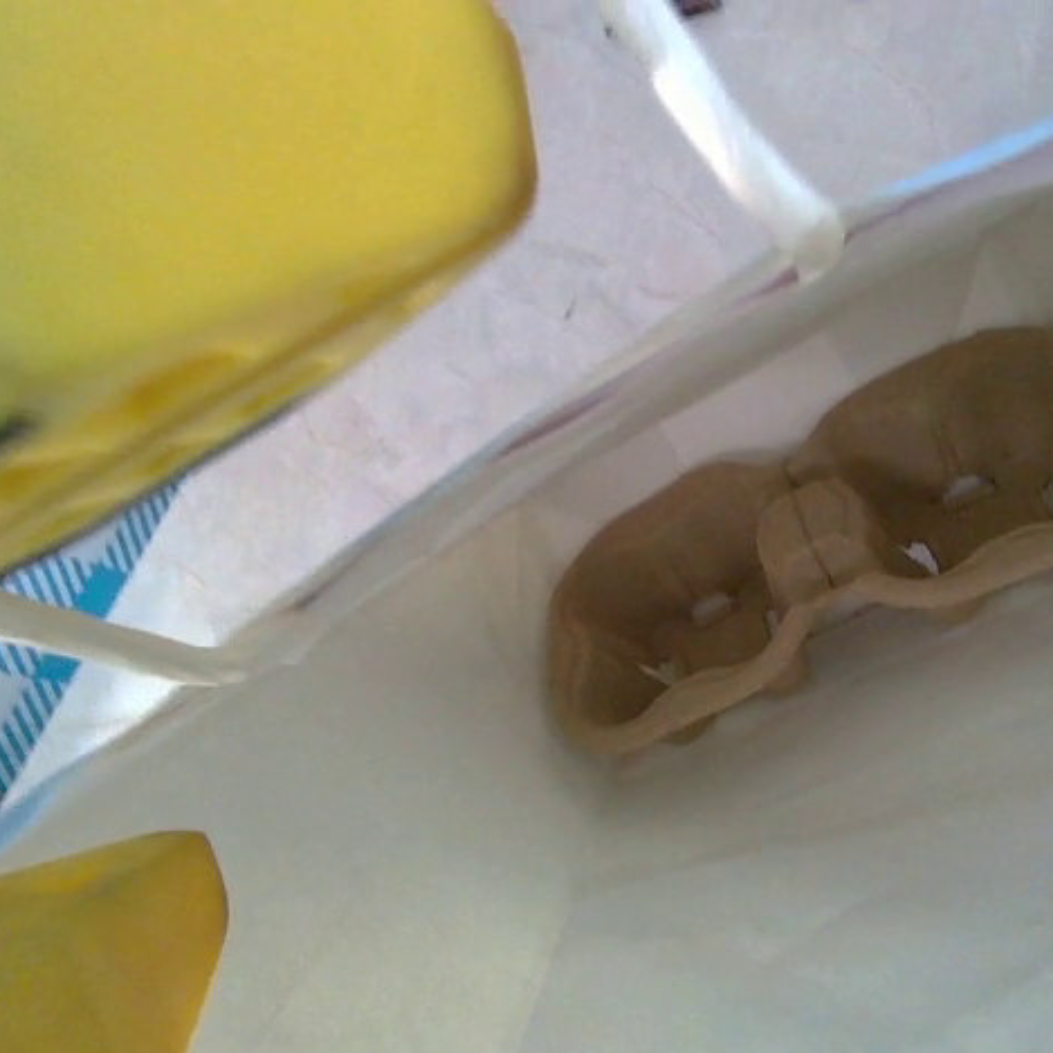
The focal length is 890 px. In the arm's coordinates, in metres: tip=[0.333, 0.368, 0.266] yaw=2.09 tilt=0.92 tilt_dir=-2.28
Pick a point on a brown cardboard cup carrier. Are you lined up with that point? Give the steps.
Brown cardboard cup carrier: pixel (858, 535)
Going straight down, the gripper lands at: (946, 888)
Offset right in the picture ≈ -0.006 m
Offset up in the picture ≈ 0.107 m
Picture right, in the arm's axes = (cos(yaw), sin(yaw)) = (cos(2.09), sin(2.09)) = (-0.496, 0.868)
Picture up, in the arm's axes = (-sin(yaw), cos(yaw)) = (-0.868, -0.496)
Move = offset right × picture right + offset up × picture up = -0.006 × (-0.496, 0.868) + 0.107 × (-0.868, -0.496) = (-0.090, -0.058) m
New position = tip + move = (0.333, 0.368) + (-0.090, -0.058) = (0.243, 0.310) m
Length of the move = √((-0.090)² + (-0.058)²) = 0.107 m
Lined up (within 0.02 m)? 0.107 ≥ 0.02, so no
